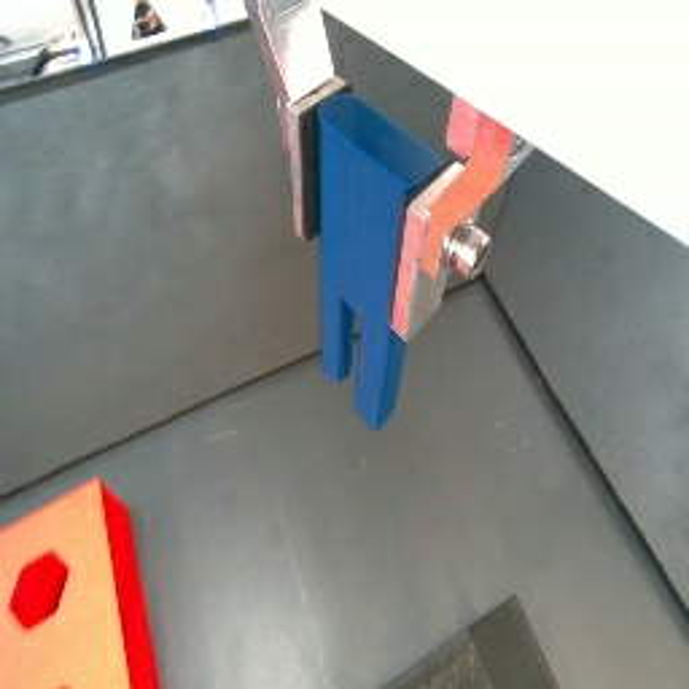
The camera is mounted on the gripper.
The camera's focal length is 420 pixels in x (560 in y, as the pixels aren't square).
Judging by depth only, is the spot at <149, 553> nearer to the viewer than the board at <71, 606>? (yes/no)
No
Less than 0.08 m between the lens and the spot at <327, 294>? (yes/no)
No
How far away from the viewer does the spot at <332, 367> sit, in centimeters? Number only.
19.5
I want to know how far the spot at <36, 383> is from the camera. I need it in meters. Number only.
0.330
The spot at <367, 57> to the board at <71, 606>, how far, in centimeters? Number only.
37.8
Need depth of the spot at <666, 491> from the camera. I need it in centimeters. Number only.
31.2
